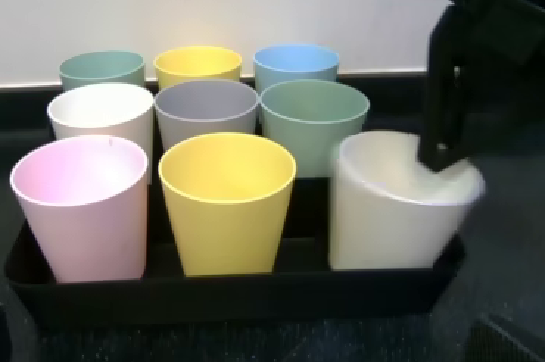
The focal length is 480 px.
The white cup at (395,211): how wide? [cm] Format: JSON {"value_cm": 7.5}
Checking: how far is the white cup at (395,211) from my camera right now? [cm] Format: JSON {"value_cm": 24.2}
